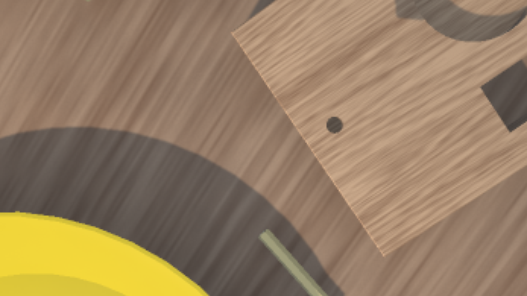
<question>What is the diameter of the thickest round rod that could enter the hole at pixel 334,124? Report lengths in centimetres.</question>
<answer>Around 0.7 cm</answer>
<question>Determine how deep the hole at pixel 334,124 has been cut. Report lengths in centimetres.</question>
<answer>Around 0.8 cm</answer>
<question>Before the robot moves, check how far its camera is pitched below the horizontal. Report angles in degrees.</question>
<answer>Around 85°</answer>
